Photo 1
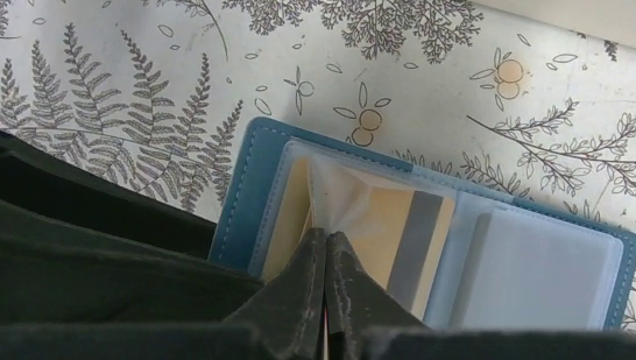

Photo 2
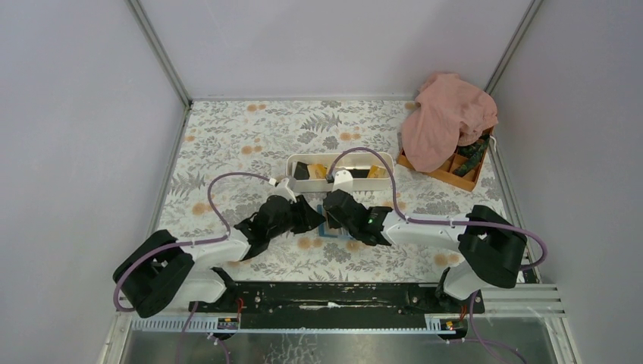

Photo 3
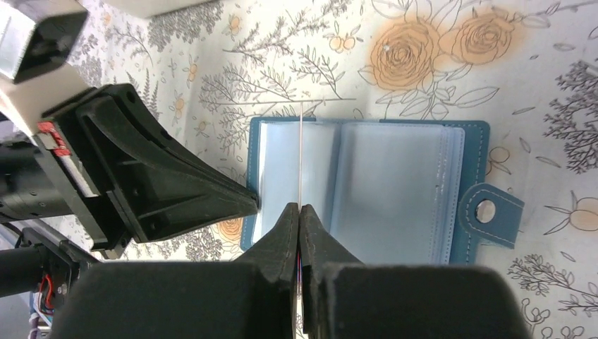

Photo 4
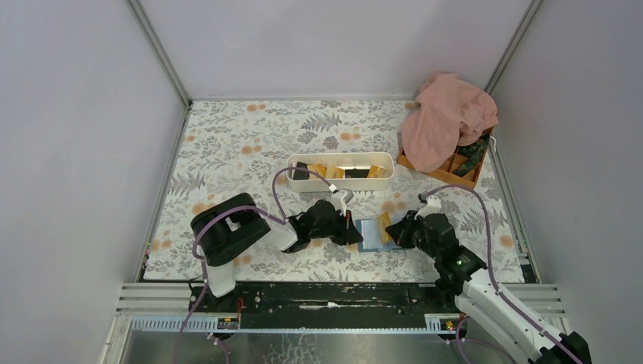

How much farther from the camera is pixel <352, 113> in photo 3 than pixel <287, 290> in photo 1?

0.100 m

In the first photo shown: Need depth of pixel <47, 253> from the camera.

0.108 m

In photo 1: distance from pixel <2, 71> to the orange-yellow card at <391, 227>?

0.212 m

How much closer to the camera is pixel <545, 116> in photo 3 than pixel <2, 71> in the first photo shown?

0.109 m

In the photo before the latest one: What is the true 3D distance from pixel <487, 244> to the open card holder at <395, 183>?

0.055 m

